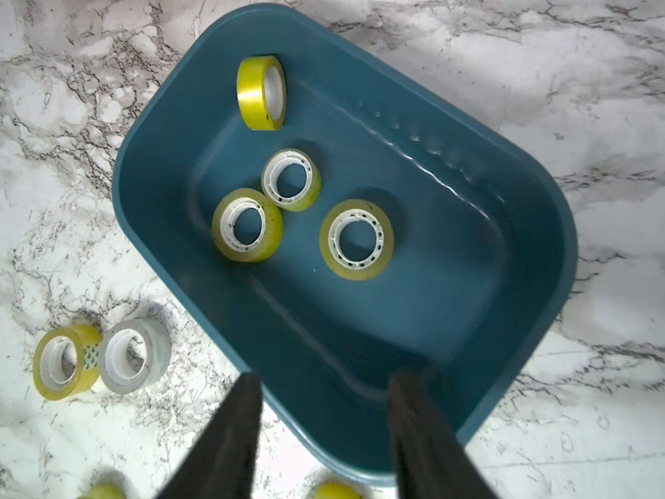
The storage box: how wide? [m] Just the number. 0.165
What's the overall length of the storage box? [m] Just the number. 0.248
